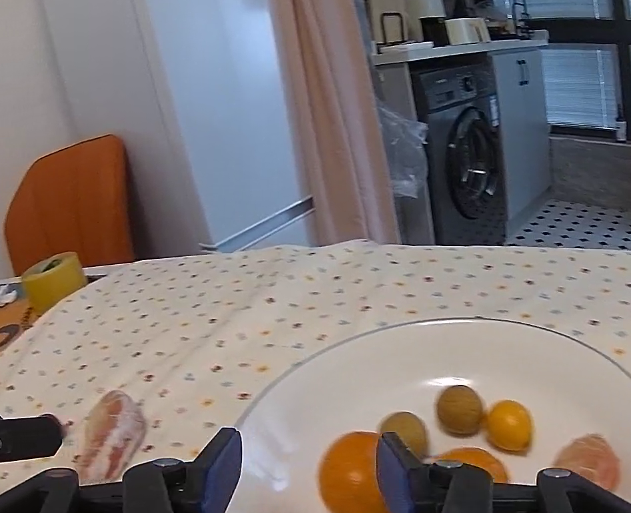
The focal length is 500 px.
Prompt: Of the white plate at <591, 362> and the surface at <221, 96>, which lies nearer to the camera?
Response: white plate at <591, 362>

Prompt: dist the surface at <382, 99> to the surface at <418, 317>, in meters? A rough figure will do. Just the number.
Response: 1.31

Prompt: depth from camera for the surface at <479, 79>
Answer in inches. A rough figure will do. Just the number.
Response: 70

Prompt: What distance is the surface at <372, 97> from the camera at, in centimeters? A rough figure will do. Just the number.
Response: 126

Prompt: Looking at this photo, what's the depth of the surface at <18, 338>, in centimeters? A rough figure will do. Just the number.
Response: 45

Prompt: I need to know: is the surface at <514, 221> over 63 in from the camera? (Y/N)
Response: Y

